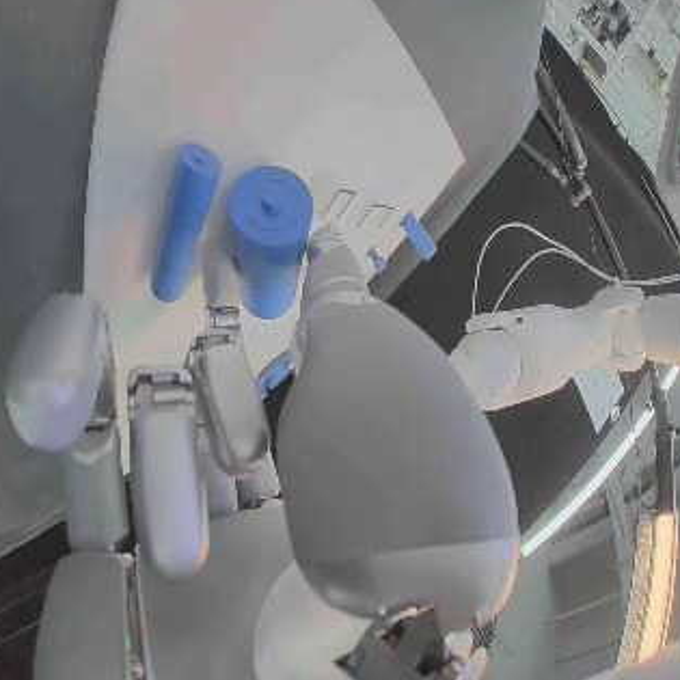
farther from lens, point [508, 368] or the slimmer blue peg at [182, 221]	Point [508, 368]
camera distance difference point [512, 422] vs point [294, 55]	95.3 cm
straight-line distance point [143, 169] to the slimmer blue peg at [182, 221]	1.8 cm
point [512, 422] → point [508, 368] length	84.4 cm
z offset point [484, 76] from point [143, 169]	13.1 cm
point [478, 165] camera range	41.9 cm
